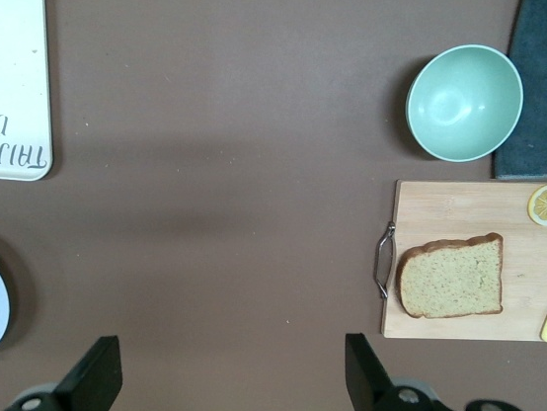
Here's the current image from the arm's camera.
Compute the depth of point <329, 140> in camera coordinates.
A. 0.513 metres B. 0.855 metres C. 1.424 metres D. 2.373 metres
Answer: A
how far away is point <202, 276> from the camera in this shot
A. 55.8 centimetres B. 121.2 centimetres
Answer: A
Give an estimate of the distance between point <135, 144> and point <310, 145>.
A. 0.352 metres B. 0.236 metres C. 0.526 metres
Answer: B
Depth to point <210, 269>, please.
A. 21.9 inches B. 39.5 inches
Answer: A
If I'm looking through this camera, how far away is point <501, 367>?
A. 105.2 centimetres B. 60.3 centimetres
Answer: B
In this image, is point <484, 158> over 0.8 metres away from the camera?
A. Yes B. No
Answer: B
